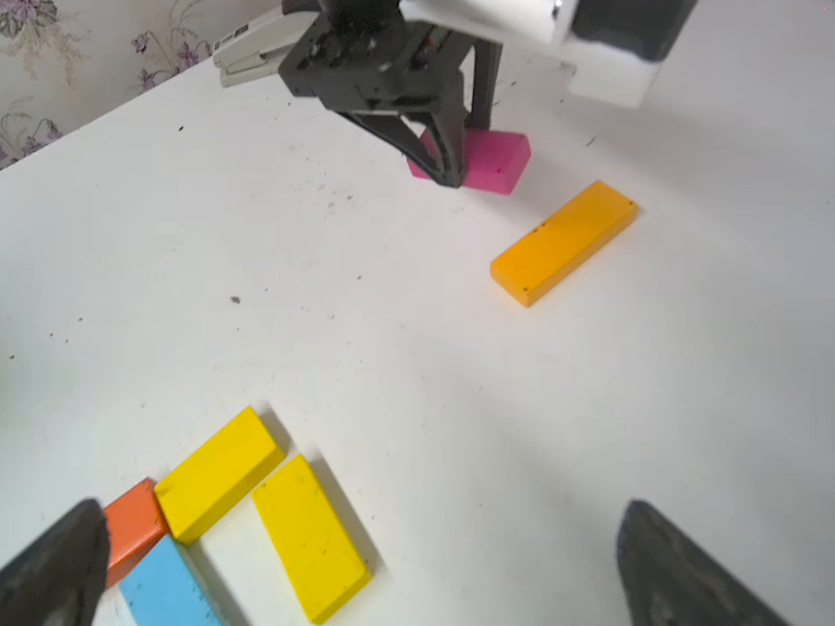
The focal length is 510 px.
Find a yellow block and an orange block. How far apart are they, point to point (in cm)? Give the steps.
Yellow block: pixel (546, 255), depth ≈ 29.7 cm
Orange block: pixel (132, 516), depth ≈ 25.2 cm
Gap across the image ≈ 25.3 cm
Depth gap = 29.7 - 25.2 = 4.5 cm
Total distance = √(gap across the image² + depth gap²) = √(25.3² + 4.5²) = 25.7 cm
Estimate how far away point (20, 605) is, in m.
0.073
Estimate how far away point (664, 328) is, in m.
0.268
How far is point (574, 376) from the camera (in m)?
0.263
